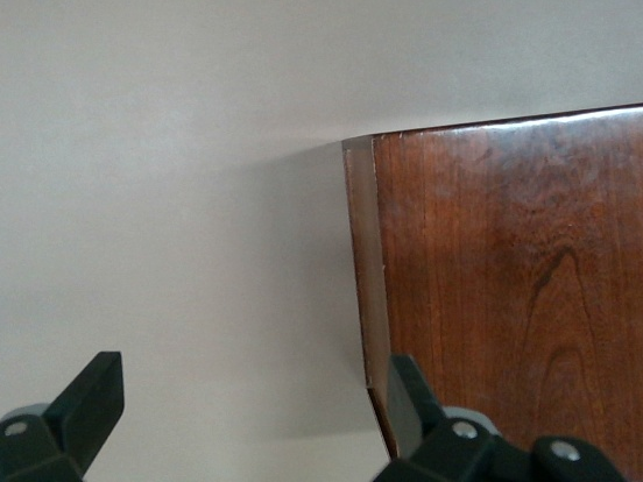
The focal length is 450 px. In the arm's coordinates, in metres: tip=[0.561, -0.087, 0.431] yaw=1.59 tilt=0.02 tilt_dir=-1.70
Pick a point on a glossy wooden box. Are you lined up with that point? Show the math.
Glossy wooden box: pixel (503, 232)
Going straight down, the gripper lands at: (282, 226)
Offset right in the image ≈ 0.194 m
Offset up in the image ≈ 0.017 m
Image right, in the arm's axes = (cos(yaw), sin(yaw)) = (cos(1.59), sin(1.59)) = (-0.019, 1.000)
Image up, in the arm's axes = (-sin(yaw), cos(yaw)) = (-1.000, -0.019)
Move = offset right * image right + offset up * image up = 0.194 * (-0.019, 1.000) + 0.017 * (-1.000, -0.019) = (-0.021, 0.194) m
Goal = tip + move = (0.561, -0.087) + (-0.021, 0.194) = (0.540, 0.107) m
Distance to move = sqrt((-0.021)^2 + 0.194^2) = 0.195 m
Lined up (within 0.02 m)? 0.195 >= 0.02, so no
